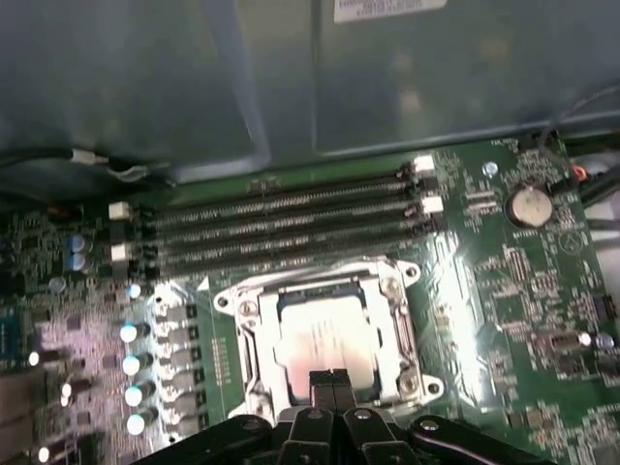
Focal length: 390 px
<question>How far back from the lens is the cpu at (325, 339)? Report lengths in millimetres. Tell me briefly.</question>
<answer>Looks like 179 millimeters.</answer>
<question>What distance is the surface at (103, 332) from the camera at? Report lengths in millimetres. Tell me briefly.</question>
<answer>Roughly 187 millimeters from the viewpoint.</answer>
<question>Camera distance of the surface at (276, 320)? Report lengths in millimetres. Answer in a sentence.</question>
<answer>The depth is 181 millimeters.</answer>
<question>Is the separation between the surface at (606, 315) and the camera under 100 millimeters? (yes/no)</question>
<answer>No</answer>
